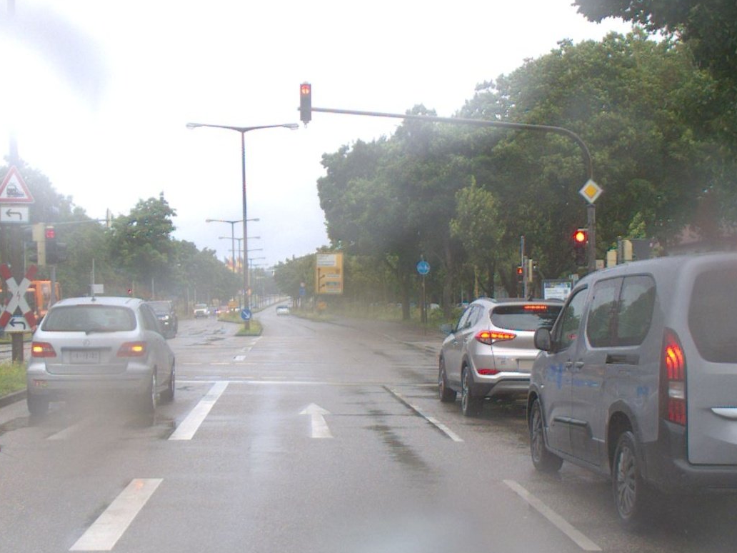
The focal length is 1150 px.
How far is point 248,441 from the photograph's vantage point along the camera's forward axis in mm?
12963

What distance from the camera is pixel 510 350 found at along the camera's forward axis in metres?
15.8

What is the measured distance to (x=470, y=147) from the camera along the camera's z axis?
205ft

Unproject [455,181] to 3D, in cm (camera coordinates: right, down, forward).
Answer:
(468, -487, 6192)

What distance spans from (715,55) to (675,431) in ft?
41.5

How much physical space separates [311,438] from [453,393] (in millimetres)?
3481

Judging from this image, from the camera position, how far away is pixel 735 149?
19.6 m

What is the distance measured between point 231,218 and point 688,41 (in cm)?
3966

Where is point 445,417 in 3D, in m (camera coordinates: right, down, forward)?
(1.05, 1.83, 15.74)

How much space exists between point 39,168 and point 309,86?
21.3ft

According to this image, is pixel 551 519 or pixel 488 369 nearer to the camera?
pixel 551 519

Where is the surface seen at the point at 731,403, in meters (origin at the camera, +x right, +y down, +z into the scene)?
(2.27, 0.76, 7.25)

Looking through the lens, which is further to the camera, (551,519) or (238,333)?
(238,333)

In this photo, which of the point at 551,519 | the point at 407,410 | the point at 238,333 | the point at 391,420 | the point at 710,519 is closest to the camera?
the point at 710,519

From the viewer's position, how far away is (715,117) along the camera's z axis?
64.9ft

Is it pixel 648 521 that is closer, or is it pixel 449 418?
pixel 648 521

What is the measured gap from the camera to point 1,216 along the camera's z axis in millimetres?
23667

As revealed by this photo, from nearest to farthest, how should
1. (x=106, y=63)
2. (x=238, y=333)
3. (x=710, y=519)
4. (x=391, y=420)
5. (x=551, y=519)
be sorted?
(x=710, y=519)
(x=551, y=519)
(x=391, y=420)
(x=106, y=63)
(x=238, y=333)

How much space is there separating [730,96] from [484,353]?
6.67 metres

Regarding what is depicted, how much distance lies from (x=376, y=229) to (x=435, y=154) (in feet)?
19.8

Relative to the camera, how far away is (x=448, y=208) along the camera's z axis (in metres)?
62.4

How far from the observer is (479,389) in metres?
15.9

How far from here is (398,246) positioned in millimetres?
75201
